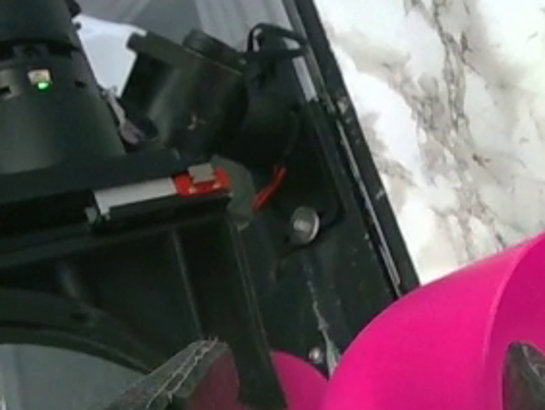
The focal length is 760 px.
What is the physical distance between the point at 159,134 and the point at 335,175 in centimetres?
13.6

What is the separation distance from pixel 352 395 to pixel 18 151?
0.495ft

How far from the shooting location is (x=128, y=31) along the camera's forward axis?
0.526 meters

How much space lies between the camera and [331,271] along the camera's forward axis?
22.36 inches

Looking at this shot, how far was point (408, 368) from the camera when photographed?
175mm

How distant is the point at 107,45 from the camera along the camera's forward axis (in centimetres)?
52.4

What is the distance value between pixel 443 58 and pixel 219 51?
157mm

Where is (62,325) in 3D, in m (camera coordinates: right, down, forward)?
(-0.070, 0.041, 0.267)

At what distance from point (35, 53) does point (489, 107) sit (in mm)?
311

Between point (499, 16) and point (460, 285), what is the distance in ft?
1.257

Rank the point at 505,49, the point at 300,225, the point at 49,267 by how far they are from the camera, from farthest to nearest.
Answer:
the point at 300,225 > the point at 505,49 > the point at 49,267

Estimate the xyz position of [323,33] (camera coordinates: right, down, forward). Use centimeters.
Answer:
(4.4, -14.0, 63.4)

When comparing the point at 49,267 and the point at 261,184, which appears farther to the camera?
the point at 261,184

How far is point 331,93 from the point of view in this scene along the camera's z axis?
0.613 metres

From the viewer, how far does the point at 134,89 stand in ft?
1.740

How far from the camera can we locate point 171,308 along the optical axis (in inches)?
11.11

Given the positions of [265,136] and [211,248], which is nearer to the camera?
[211,248]

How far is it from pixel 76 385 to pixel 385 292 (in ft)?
1.266

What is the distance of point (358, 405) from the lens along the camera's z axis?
0.190 meters

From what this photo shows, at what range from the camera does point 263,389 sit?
0.940 feet

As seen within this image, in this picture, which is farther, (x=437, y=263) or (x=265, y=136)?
(x=265, y=136)

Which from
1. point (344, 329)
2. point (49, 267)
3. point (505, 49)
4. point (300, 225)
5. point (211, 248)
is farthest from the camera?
point (300, 225)

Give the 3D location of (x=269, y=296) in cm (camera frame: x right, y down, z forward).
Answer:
(-0.1, 7.3, 60.9)
